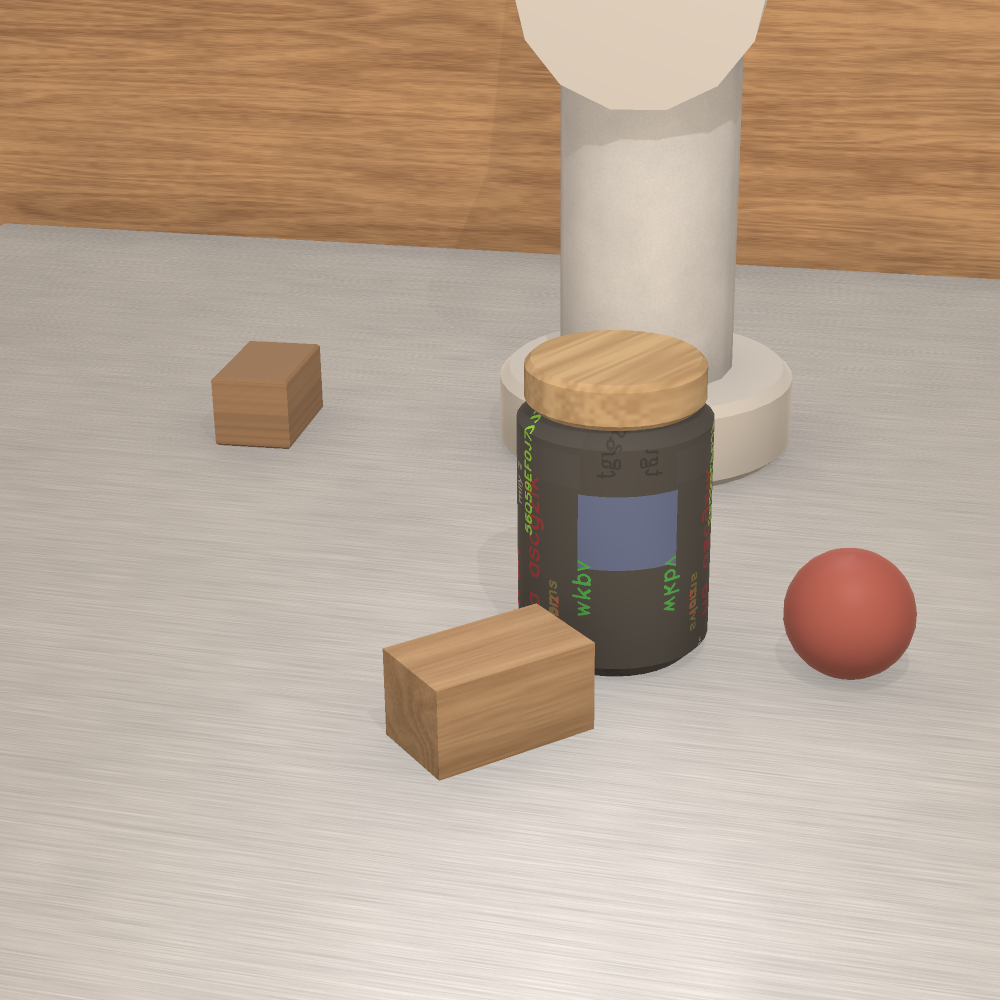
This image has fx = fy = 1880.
between the jar located at (617, 493) and the spot at (683, 252) which is further from camera
[a] the spot at (683, 252)
[b] the jar located at (617, 493)
a
Tell me the distance from the viewpoint to the block located at (488, 690).
[a] 25.7 centimetres
[b] 55.8 centimetres
[c] 121.5 centimetres
[d] 11.8 centimetres
b
Give the depth of the spot at (532, 522) relative to the camera.
[a] 30.5 centimetres
[b] 43.0 centimetres
[c] 60.6 centimetres
c
the depth at the ball located at (849, 613)?
[a] 30.4 centimetres
[b] 15.6 centimetres
[c] 59.0 centimetres
c
How far does the camera sit from the spot at (639, 97)?
[a] 70.6 centimetres
[b] 103.4 centimetres
[c] 48.2 centimetres
[d] 32.9 centimetres
a
Is the spot at (639, 636) at a shallower depth than the spot at (733, 362)?
[a] Yes
[b] No
a
Report the point-to-point distance between the jar located at (617, 493) and the block located at (488, 690).
[a] 12.4 centimetres
[b] 7.6 centimetres
[c] 4.7 centimetres
[d] 2.9 centimetres
b
Say the depth of the spot at (748, 682).
[a] 61.3 centimetres
[b] 7.7 centimetres
[c] 30.7 centimetres
[d] 15.4 centimetres
a
